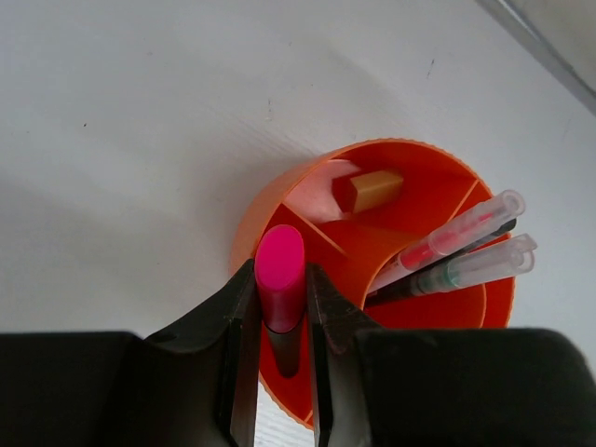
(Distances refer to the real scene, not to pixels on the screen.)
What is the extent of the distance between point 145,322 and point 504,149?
1.007 ft

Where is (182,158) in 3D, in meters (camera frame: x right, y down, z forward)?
(-0.075, -0.044, 0.231)

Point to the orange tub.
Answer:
(382, 318)

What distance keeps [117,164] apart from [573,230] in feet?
1.259

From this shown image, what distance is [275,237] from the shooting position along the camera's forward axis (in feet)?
0.433

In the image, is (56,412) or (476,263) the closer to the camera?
(56,412)

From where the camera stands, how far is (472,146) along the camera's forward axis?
0.965ft

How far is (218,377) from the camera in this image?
74 millimetres

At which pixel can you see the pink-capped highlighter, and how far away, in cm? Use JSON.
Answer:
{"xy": [280, 270], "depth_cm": 12.1}

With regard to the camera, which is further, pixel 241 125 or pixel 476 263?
pixel 241 125

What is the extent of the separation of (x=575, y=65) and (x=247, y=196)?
31.8 centimetres

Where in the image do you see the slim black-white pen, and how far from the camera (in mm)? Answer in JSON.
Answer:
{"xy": [496, 235], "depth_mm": 114}

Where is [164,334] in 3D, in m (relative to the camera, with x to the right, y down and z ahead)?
(-0.029, 0.022, 0.076)

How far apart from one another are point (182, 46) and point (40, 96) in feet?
0.282

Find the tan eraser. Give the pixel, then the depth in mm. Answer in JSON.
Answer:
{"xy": [374, 189], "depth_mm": 215}

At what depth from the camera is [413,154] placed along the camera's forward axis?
0.605ft

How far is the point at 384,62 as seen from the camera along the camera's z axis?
0.266m

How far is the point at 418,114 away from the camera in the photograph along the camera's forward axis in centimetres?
27.7

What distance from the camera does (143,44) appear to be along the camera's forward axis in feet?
0.717

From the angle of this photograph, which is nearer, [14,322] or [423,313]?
[423,313]

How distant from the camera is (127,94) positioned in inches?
8.59

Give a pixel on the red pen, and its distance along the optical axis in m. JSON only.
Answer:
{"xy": [456, 234], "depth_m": 0.118}
